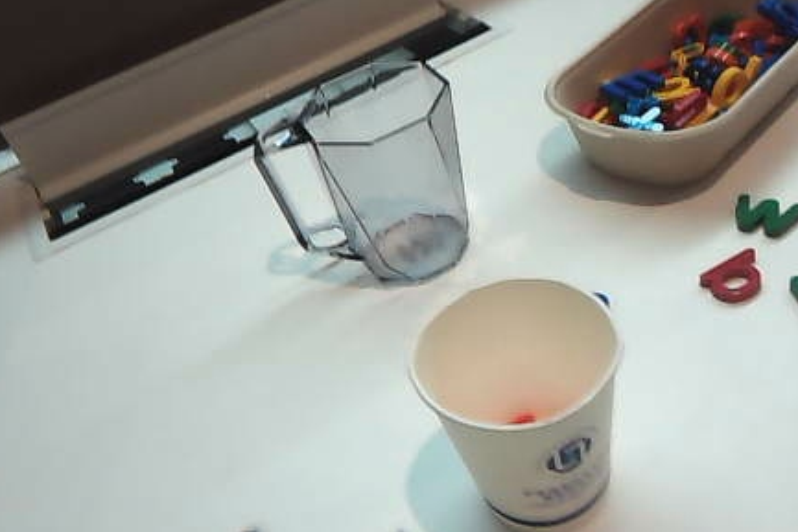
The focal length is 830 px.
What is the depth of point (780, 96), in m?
0.49
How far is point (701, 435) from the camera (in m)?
0.35
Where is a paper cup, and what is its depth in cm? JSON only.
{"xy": [513, 365], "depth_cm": 34.8}
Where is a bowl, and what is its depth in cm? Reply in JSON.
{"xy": [649, 157], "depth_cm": 45.1}
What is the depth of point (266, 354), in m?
0.45
